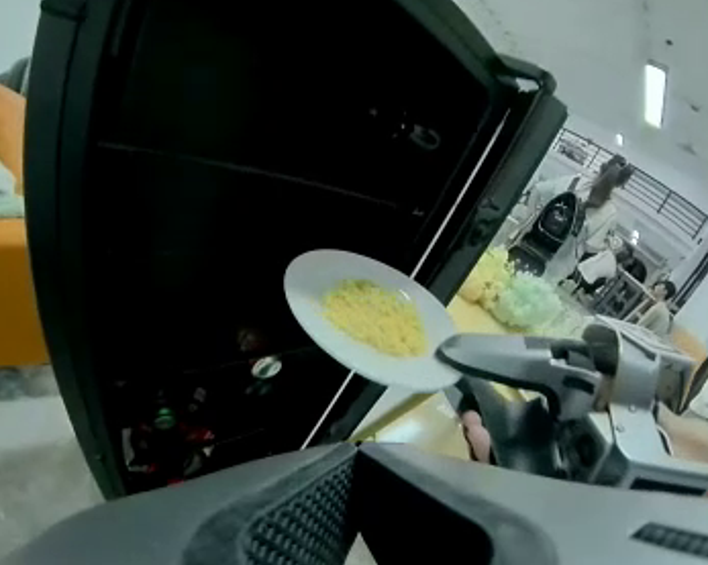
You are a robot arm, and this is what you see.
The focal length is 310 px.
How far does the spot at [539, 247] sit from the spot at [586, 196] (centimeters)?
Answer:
approx. 44.7 centimeters
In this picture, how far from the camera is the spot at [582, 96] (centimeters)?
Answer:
approx. 312.4 centimeters
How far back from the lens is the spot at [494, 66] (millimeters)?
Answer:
approx. 248 millimeters
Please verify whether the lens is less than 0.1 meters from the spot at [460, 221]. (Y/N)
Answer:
N
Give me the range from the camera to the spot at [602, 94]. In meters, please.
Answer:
approx. 2.791 meters
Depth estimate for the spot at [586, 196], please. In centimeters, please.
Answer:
approx. 164.5 centimeters
